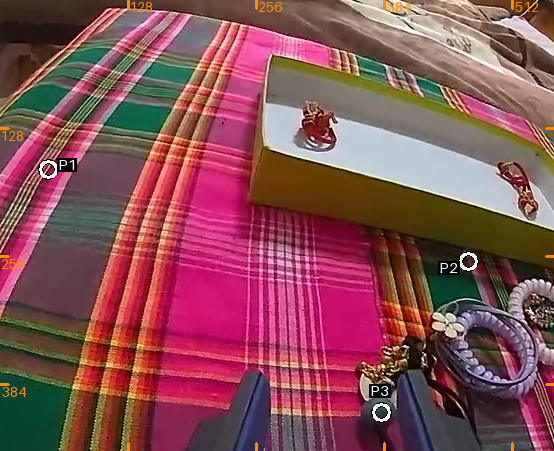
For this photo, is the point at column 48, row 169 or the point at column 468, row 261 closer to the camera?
the point at column 48, row 169

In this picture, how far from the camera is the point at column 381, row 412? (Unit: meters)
around 0.143 m

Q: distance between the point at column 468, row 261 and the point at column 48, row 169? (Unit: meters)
around 0.249 m

